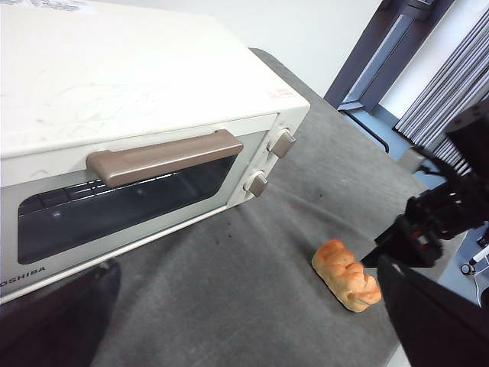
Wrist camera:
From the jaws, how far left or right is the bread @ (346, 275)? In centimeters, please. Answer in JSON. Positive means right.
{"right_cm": 13.1}
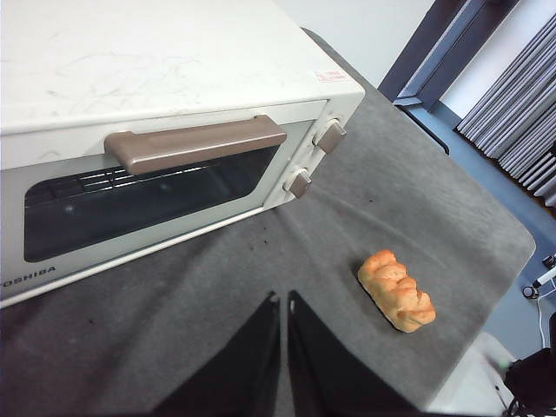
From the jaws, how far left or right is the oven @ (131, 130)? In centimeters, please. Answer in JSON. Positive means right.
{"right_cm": -9.3}
